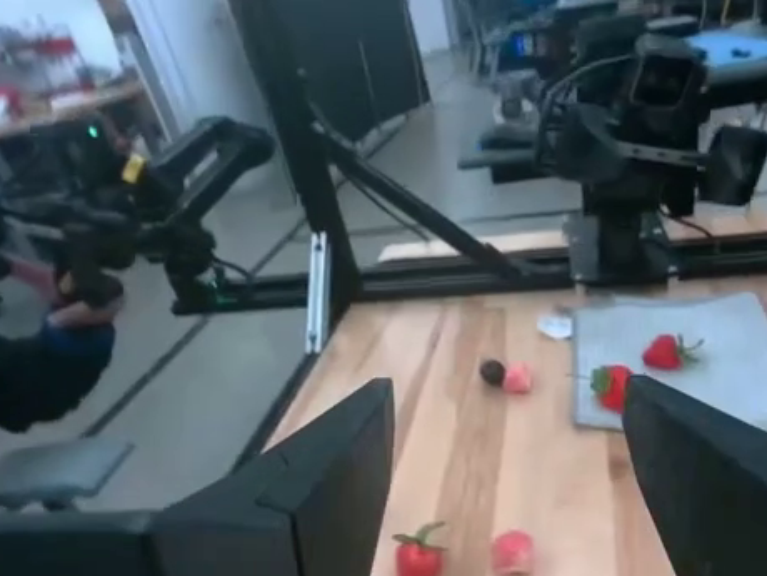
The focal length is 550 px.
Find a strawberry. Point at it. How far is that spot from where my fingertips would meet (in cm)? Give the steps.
Where the fingertips would meet: at (510, 395), depth ≈ 10.9 cm
Strawberry: at (417, 553), depth ≈ 36.3 cm
Forward = object depth − fingertip depth = 36.3 − 10.9 = 25.4 cm
Right of the fingertips ≈ -3.7 cm
Down from the fingertips ≈ 14.9 cm
Distance = √(forward² + right² + down²) = √(25.4² + (-3.7)² + 14.9²) = 29.7 cm
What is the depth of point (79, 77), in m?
3.390
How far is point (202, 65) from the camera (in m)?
3.587
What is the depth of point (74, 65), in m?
3.361
